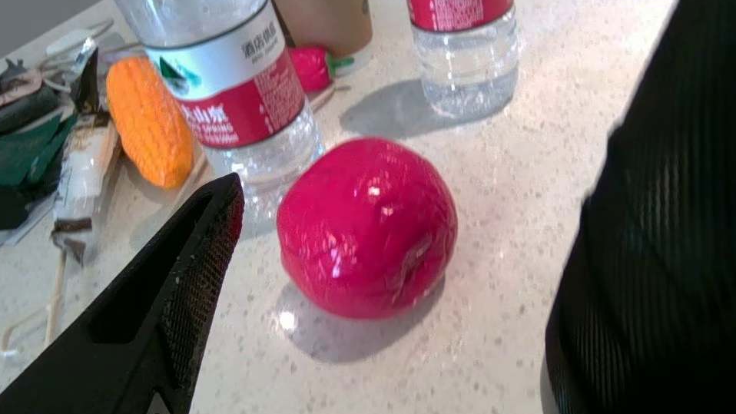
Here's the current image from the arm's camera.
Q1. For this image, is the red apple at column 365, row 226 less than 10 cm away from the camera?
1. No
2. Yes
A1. 1.

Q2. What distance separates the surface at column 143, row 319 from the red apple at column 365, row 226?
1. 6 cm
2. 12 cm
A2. 2.

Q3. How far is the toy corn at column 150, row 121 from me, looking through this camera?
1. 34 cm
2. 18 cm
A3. 1.

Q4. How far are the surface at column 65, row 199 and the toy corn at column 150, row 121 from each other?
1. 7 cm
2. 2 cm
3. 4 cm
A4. 1.

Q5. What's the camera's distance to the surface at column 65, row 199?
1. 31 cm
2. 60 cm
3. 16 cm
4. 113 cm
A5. 1.

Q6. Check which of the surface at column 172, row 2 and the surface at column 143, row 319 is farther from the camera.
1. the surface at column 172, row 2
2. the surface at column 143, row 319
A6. 1.

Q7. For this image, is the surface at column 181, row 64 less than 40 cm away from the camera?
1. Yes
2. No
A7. 1.

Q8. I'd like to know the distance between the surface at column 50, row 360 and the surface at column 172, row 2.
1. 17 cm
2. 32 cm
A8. 1.

